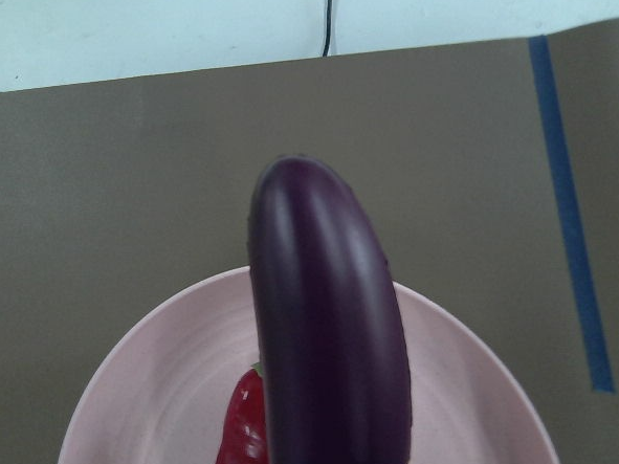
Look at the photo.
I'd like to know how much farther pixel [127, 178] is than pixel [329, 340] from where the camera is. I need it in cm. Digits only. 14.6
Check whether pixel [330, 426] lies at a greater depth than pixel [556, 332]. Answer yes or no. No
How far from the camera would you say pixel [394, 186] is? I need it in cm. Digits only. 24.4
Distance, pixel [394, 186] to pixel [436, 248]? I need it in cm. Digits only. 3.7
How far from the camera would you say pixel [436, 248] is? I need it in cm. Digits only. 23.4
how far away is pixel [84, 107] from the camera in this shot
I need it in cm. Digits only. 27.3
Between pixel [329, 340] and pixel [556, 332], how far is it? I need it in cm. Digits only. 14.9
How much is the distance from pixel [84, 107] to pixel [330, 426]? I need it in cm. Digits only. 23.7
